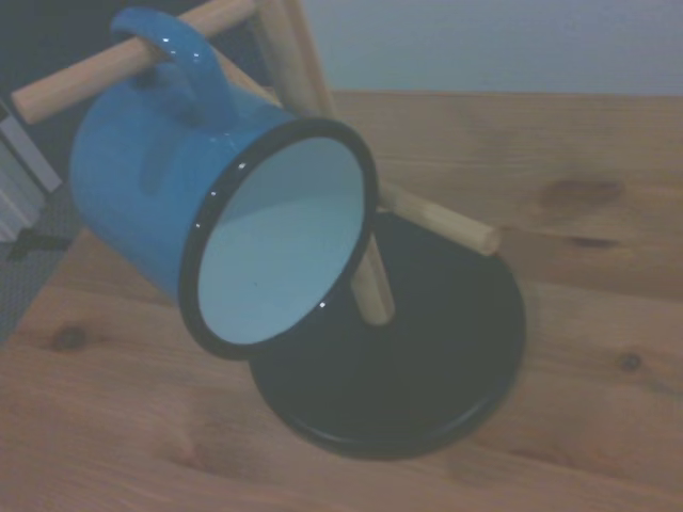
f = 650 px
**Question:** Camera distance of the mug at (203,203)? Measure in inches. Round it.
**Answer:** 8

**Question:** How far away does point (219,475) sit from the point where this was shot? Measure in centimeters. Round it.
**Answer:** 34

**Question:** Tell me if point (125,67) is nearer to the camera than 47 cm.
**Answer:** Yes.

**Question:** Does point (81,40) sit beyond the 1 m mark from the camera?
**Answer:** Yes.

